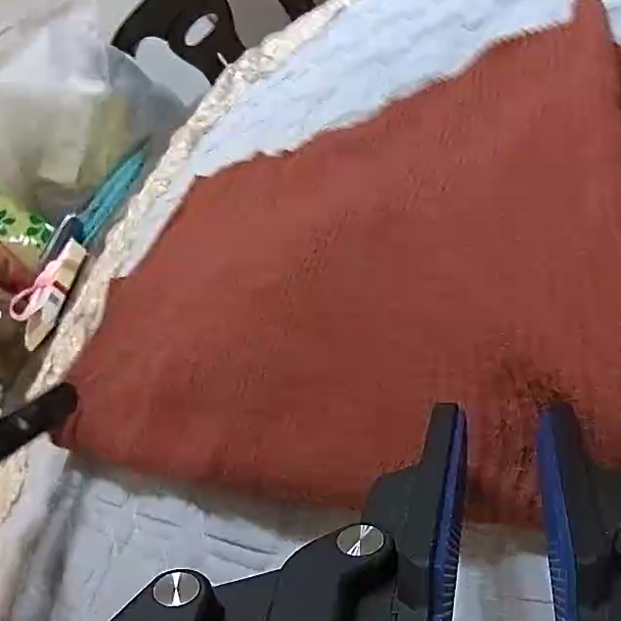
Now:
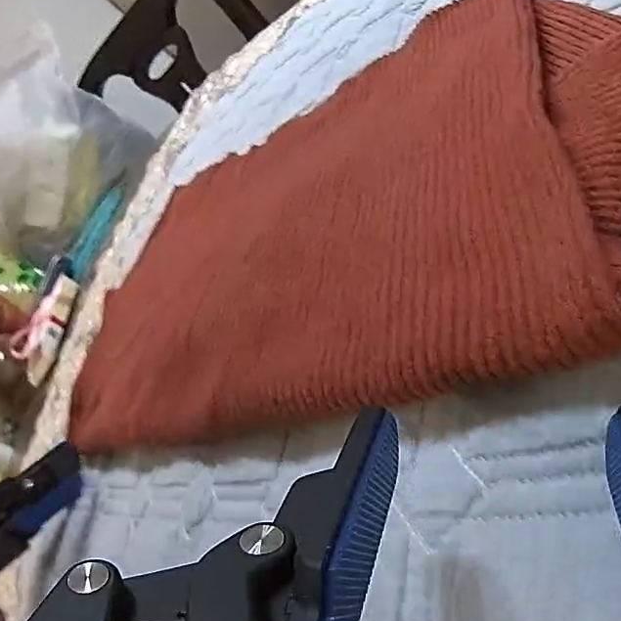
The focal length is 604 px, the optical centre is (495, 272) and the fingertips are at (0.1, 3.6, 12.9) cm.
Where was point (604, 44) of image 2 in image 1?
out of view
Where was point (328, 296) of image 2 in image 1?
[358, 365]
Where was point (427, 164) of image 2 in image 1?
[487, 229]
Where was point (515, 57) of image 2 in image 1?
[595, 119]
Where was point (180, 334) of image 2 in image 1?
[186, 352]
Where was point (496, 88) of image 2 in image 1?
[569, 153]
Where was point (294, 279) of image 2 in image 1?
[319, 326]
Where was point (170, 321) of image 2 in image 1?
[177, 333]
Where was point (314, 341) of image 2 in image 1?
[337, 416]
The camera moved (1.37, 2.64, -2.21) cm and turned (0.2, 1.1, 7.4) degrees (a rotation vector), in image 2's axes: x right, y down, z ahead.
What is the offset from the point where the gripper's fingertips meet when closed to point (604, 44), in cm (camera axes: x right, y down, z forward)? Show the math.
Same point in image 1: out of view, so can't triangulate
Estimated depth ≈ 18.5 cm
Right of the camera ≈ 3.6 cm
Down from the camera ≈ -7.4 cm
From the fingertips = (right, down, depth) − fingertips = (3.6, -7.4, 18.5) − (0.1, 3.6, 12.9) = (3.5, -11.0, 5.6) cm
Would closing now pinch that exact spot? no
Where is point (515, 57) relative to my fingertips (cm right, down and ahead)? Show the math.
Same point in image 1: (595, 119)
Lens distortion: too large to triangulate
Estimated depth ≈ 20.6 cm
Right of the camera ≈ 0.7 cm
Down from the camera ≈ -7.7 cm
From the fingertips = (right, down, depth) − fingertips = (0.7, -7.7, 20.6) − (0.1, 3.6, 12.9) = (0.6, -11.3, 7.7) cm
Would closing now pinch that exact spot? no
